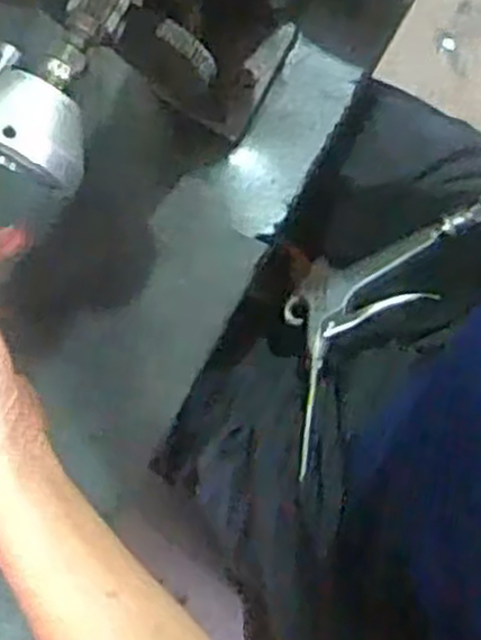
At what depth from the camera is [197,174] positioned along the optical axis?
487 millimetres

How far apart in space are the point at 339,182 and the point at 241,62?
0.152 m

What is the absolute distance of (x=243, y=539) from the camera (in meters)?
0.568

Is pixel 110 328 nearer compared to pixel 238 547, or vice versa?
pixel 110 328

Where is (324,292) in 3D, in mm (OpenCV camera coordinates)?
(62, -20, 614)

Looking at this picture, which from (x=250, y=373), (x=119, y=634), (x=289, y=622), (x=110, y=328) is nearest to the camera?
(x=119, y=634)

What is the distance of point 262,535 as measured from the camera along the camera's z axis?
55.9cm

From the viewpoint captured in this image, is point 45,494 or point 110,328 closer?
point 45,494

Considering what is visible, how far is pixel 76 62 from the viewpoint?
0.324 meters

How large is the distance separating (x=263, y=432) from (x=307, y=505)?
2.50 inches

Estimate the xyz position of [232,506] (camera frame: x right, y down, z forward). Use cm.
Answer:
(-0.6, 12.8, 56.7)

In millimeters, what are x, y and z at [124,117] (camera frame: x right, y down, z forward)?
(-68, -119, 485)

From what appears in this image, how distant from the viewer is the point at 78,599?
0.331 meters

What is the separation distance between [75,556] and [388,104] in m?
0.420

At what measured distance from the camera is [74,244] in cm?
47.0

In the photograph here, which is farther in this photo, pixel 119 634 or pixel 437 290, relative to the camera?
pixel 437 290

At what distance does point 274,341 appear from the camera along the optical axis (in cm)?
63.0

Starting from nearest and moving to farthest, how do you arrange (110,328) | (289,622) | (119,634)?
(119,634)
(110,328)
(289,622)

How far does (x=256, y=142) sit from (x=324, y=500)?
0.766 feet

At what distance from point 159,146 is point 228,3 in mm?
92

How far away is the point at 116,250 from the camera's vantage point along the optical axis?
1.553ft

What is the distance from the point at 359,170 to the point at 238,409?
0.640 feet

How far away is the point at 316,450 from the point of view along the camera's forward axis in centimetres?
56.6
